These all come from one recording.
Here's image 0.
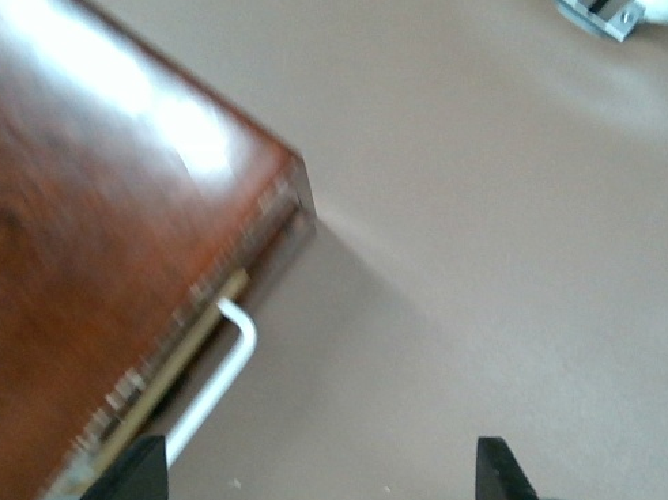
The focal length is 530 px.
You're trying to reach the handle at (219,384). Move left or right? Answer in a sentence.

Aligning the TCP with the handle at (219,384) requires a shift to the left.

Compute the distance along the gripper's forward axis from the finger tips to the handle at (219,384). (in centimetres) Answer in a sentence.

The remaining forward travel before the fingers are even with the handle at (219,384) is 15.0cm.

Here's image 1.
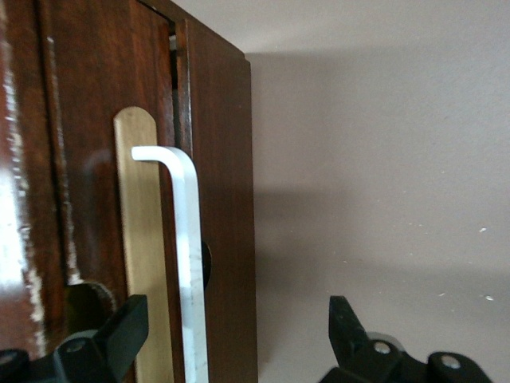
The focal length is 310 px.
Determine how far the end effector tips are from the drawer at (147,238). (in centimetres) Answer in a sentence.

Distance from the claw tips to the drawer at (147,238) is estimated at 6.3cm.

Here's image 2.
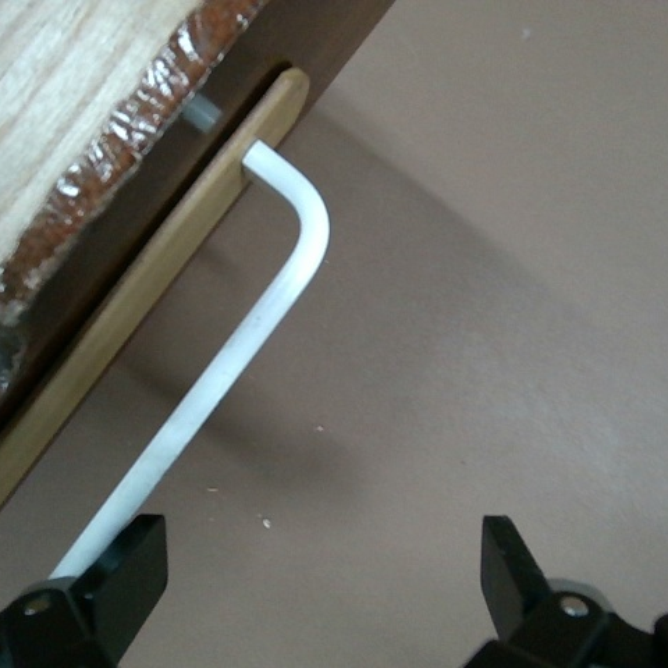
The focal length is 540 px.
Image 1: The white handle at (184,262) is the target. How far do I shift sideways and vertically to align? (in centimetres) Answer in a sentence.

To aim the arm at the white handle at (184,262), jog it 2.6cm left and 3.0cm up.

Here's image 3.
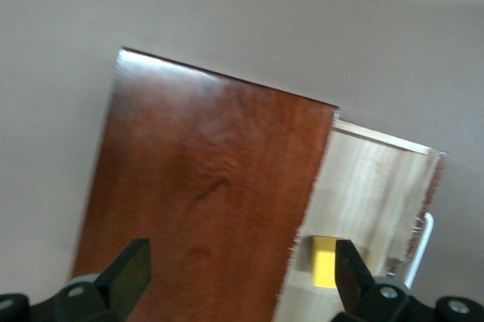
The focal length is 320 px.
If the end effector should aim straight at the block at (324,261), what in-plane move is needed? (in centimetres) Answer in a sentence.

The planar move that aligns the end effector with the block at (324,261) is 8.8cm right and 11.5cm down.

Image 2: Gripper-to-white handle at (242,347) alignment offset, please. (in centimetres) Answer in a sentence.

To aim the arm at the white handle at (242,347), jog it 1.5cm left and 6.4cm up.

